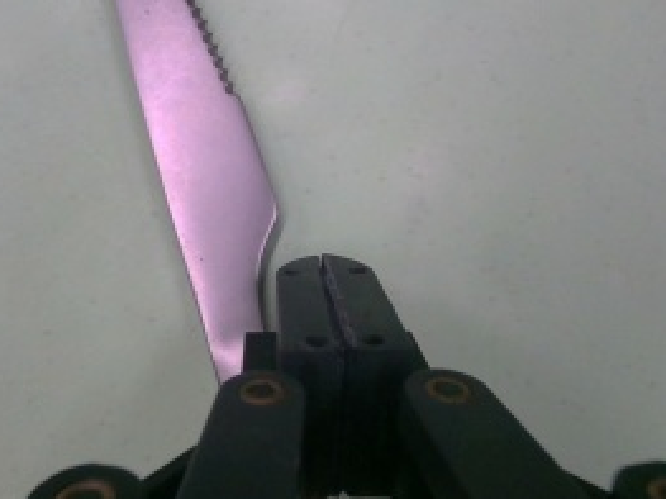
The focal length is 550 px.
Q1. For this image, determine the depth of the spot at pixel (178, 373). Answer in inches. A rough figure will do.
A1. 4 in or so.

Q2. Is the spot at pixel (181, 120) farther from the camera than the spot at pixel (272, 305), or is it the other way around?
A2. The spot at pixel (181, 120), it's more distant.

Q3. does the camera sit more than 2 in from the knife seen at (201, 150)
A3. yes

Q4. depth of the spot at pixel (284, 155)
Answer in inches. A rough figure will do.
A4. About 5 in.

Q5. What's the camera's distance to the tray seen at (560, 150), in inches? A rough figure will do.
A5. The camera is 5 in from the tray seen at (560, 150).

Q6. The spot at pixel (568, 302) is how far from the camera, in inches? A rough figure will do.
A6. Depth: 5 in.

